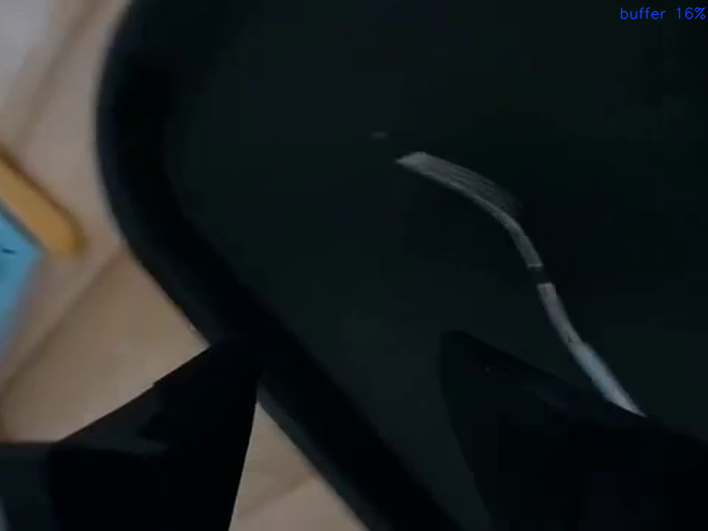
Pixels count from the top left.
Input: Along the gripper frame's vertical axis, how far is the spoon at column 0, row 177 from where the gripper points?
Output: 0.020 m up.
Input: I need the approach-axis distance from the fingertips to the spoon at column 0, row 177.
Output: 0.130 m.
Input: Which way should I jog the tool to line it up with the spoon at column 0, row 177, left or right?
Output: Left.
